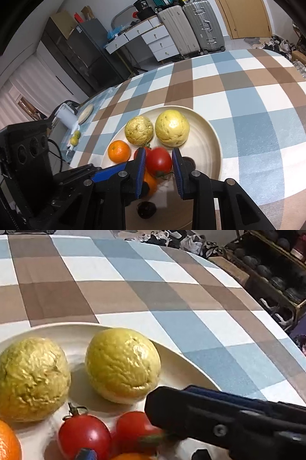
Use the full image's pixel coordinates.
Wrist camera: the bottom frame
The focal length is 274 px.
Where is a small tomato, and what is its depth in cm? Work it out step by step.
Position in the image: (83, 437)
Edges: (57, 436), (112, 443)
Size in the image = √((112 - 57)² + (443 - 436)²) = 55 px
Actual size ≈ 3.0 cm
Depth = focal length × actual size / size in the image = 274 × 3.0 / 55 = 14.9 cm
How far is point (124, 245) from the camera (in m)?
0.405
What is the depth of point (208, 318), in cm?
33.1
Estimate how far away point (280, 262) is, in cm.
149.1
